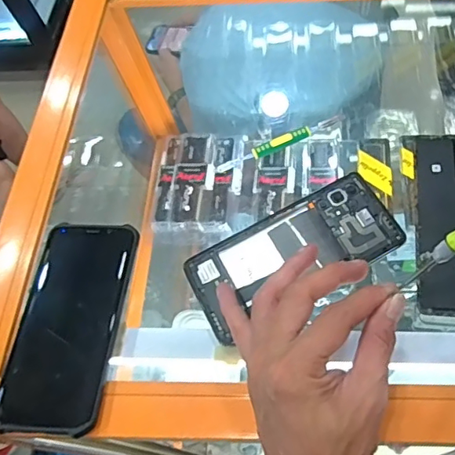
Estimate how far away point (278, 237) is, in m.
0.402
